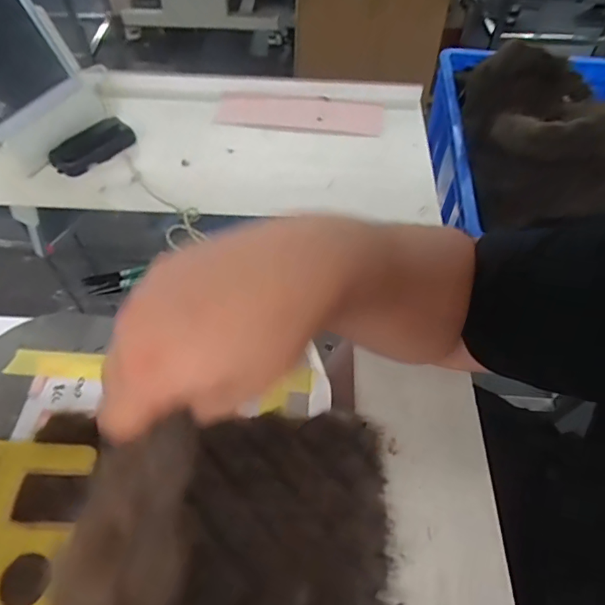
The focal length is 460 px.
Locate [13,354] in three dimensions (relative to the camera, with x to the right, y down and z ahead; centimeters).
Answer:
(-26.2, 4.7, 41.3)

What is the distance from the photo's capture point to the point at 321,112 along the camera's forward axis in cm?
66.5

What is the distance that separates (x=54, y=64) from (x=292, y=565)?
2.097 feet

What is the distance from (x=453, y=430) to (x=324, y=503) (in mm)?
136

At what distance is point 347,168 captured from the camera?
24.13 inches

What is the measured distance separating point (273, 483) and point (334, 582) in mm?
76

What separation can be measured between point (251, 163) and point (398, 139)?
0.672ft

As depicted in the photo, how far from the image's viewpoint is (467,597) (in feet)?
1.089

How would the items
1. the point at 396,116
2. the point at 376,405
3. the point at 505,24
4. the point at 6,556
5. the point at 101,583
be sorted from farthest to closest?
the point at 505,24 → the point at 396,116 → the point at 376,405 → the point at 6,556 → the point at 101,583

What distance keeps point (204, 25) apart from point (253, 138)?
2.110 metres

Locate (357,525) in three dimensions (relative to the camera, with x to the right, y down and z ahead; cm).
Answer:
(3.9, 15.8, 32.4)

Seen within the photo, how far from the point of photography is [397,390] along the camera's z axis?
41.6 centimetres

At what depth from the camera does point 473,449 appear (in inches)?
15.18

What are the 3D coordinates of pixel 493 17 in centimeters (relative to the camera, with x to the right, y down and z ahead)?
(89.5, -133.4, 213.7)

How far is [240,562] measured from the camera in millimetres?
309

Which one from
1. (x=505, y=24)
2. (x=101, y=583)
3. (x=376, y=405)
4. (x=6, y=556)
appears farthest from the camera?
(x=505, y=24)

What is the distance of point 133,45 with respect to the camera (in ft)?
7.852

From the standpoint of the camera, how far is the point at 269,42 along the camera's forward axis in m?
2.456

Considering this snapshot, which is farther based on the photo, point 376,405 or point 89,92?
point 89,92

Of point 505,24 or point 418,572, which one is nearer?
point 418,572

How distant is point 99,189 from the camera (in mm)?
551

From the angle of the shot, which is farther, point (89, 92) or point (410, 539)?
point (89, 92)

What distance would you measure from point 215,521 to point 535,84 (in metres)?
0.809
